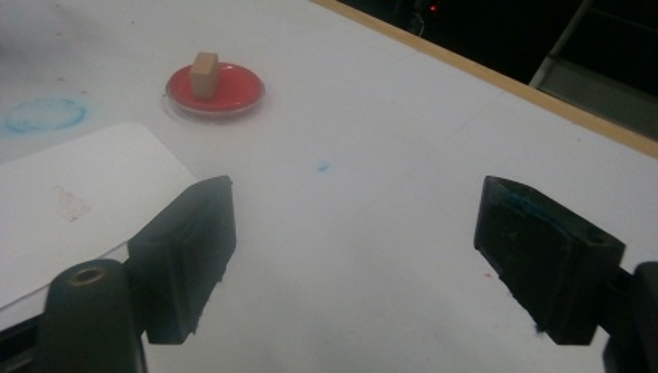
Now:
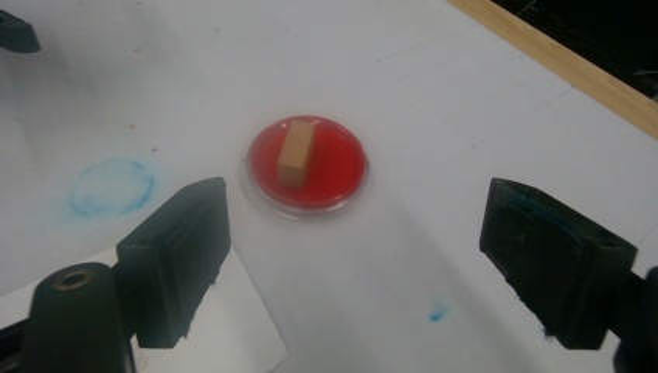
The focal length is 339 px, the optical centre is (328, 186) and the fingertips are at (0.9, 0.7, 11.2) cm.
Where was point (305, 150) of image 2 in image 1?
[210, 64]
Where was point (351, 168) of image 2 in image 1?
[251, 87]
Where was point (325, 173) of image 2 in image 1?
[230, 91]
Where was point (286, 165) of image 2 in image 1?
[196, 74]
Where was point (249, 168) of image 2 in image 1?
[169, 97]
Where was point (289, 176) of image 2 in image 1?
[200, 85]
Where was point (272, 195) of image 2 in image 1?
[188, 104]
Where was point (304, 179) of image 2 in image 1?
[213, 92]
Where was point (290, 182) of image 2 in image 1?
[203, 94]
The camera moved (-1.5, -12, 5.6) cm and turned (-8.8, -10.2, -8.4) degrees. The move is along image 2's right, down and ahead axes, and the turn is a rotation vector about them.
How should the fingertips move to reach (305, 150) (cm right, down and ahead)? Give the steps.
Match in image 1: (210, 64)
Lens distortion: small
With the camera's turn undone = (210, 64) rotated by (8.8, 10.2, 8.4) degrees = (291, -5)
Shift in y = -5 - 150 = -155 px
Pixels from centre = -5 - 186 = -191 px
Depth = (focal length × move down - pixels from centre × move ahead) / shift = (339 × (-12) - (-191) × 5.6) / (-155) = (-4068 - (-1069.6)) / (-155) = -2998.4 / (-155) = 19.3 cm
Right of the camera = (x - centre x) × depth / focal length = (305 - 328) × 19.3 / 339 = -1.3 cm
Down from the camera = (y - centre y) × depth / focal length = (150 - 186) × 19.3 / 339 = -2.0 cm
From the fingertips = (right, down, depth) - fingertips = (-1.3, -2.0, 19.3) - (0.9, 0.7, 11.2) = (-2.2, -2.7, 8.1) cm
Between the fingers? no
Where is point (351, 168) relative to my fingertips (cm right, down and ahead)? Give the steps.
Match in image 1: (251, 87)
Lens distortion: small
With the camera's turn undone = (251, 87) rotated by (8.8, 10.2, 8.4) degrees = (329, 24)
Shift in y = 24 - 168 = -144 px
Pixels from centre = 24 - 186 = -162 px
Depth = (focal length × move down - pixels from centre × move ahead) / shift = (339 × (-12) - (-162) × 5.6) / (-144) = (-4068 - (-907.2)) / (-144) = -3160.8 / (-144) = 22.0 cm
Right of the camera = (x - centre x) × depth / focal length = (351 - 328) × 22.0 / 339 = 1.5 cm
Down from the camera = (y - centre y) × depth / focal length = (168 - 186) × 22.0 / 339 = -1.2 cm
From the fingertips = (right, down, depth) - fingertips = (1.5, -1.2, 22.0) - (0.9, 0.7, 11.2) = (0.6, -1.9, 10.8) cm
Between the fingers? no
